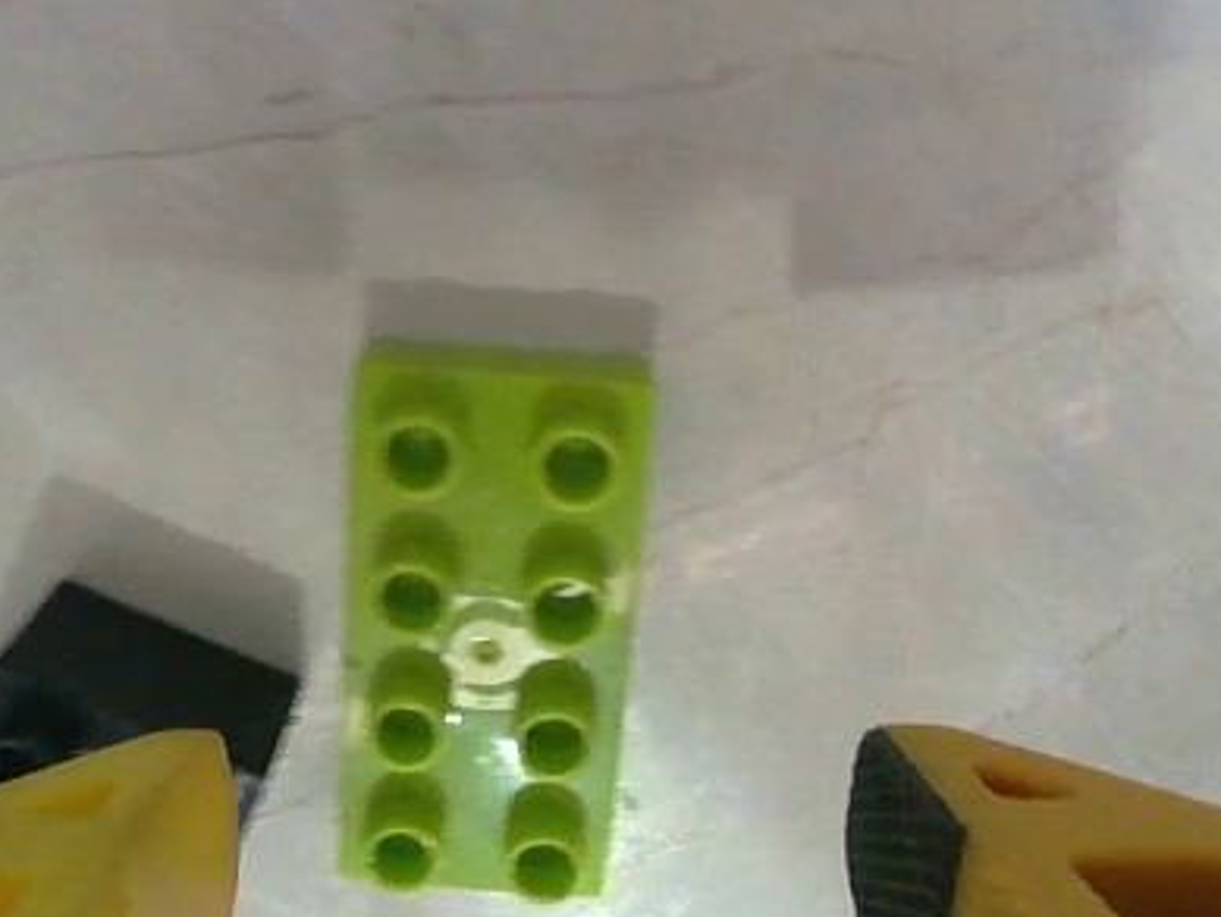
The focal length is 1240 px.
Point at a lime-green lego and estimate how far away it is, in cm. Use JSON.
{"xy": [500, 466], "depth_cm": 13.0}
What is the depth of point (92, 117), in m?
0.130
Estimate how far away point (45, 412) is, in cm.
13.9
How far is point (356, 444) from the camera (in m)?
0.128
